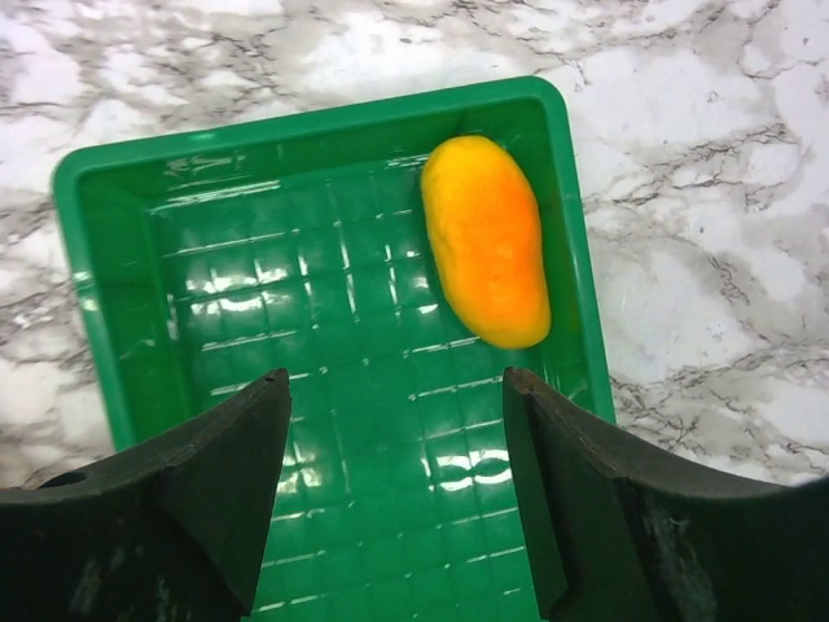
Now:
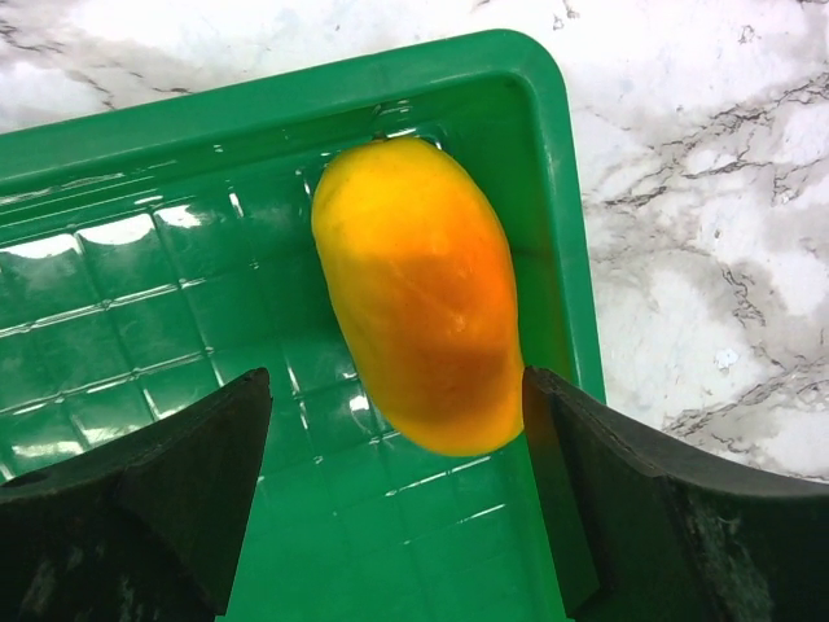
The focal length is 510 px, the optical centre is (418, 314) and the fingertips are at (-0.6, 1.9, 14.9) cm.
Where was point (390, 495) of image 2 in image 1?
[453, 389]
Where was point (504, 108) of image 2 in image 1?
[534, 121]
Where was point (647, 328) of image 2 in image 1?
[649, 294]
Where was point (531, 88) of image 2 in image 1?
[545, 106]
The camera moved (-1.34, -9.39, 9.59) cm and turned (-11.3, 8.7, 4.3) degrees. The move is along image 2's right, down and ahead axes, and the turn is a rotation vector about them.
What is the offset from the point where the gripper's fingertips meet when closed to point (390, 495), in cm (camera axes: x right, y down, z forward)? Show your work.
Match in image 1: (453, 389)
Lens distortion: small
Without the rotation = (453, 389) rotated by (11.3, -8.7, -4.3) degrees = (377, 288)
Shift in y = 288 − 495 = -207 px
Pixels from centre = 288 − 314 = -26 px
Depth = (focal length × move down − pixels from centre × move ahead) ÷ shift = (510 × (-9.39) − (-26) × 9.59) ÷ (-207) = (-4788.9 − (-249.34)) ÷ (-207) = -4539.56 ÷ (-207) = 21.9 cm
Right of the camera = (x − centre x) × depth ÷ focal length = (390 − 418) × 21.9 ÷ 510 = -1.2 cm
Down from the camera = (y − centre y) × depth ÷ focal length = (495 − 314) × 21.9 ÷ 510 = 7.8 cm
Offset = (right, down, depth) − fingertips = (-1.2, 7.8, 21.9) − (-0.6, 1.9, 14.9) = (-0.6, 5.9, 7.0) cm
Would the fingertips close on that exact spot? no
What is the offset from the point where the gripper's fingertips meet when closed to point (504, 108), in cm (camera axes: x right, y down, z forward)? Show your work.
Match in image 1: (534, 121)
Lens distortion: small
Without the rotation = (534, 121) rotated by (11.3, -8.7, -4.3) degrees = (442, -5)
Shift in y = -5 − 108 = -113 px
Pixels from centre = -5 − 314 = -319 px
Depth = (focal length × move down − pixels from centre × move ahead) ÷ shift = (510 × (-9.39) − (-319) × 9.59) ÷ (-113) = (-4788.9 − (-3059.21)) ÷ (-113) = -1729.69 ÷ (-113) = 15.3 cm
Right of the camera = (x − centre x) × depth ÷ focal length = (504 − 418) × 15.3 ÷ 510 = 2.6 cm
Down from the camera = (y − centre y) × depth ÷ focal length = (108 − 314) × 15.3 ÷ 510 = -6.2 cm
Offset = (right, down, depth) − fingertips = (2.6, -6.2, 15.3) − (-0.6, 1.9, 14.9) = (3.2, -8.1, 0.4) cm
Would the fingertips close on that exact spot? no
